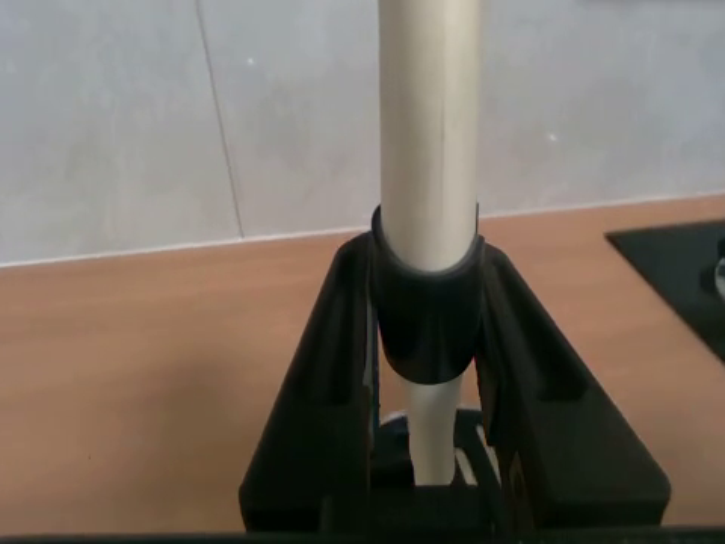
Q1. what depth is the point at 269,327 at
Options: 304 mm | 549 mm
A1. 549 mm

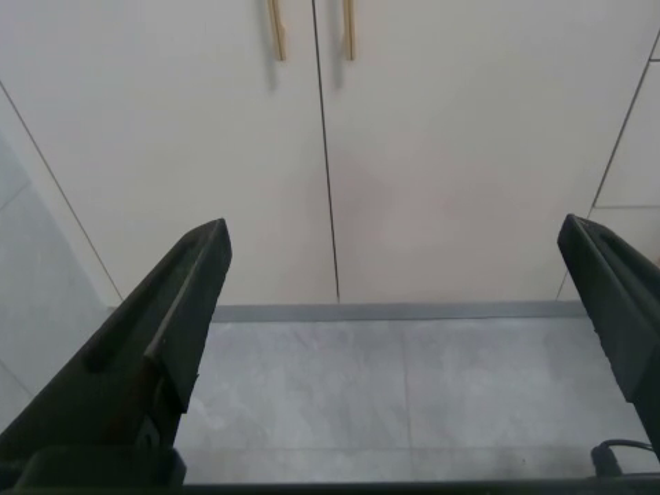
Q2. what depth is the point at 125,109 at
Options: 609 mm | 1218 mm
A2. 609 mm

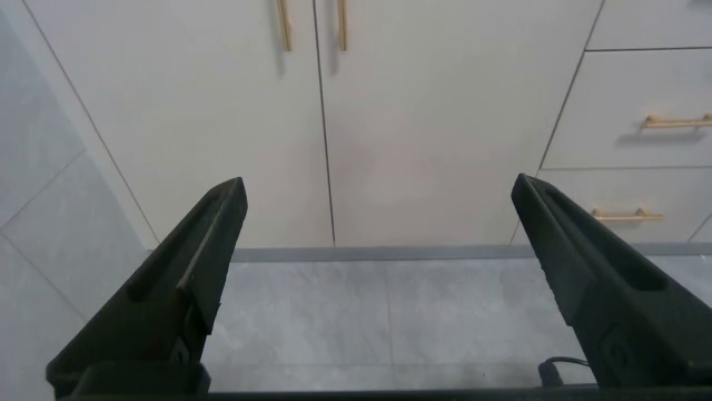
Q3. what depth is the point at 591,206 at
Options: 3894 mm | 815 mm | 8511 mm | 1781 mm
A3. 815 mm

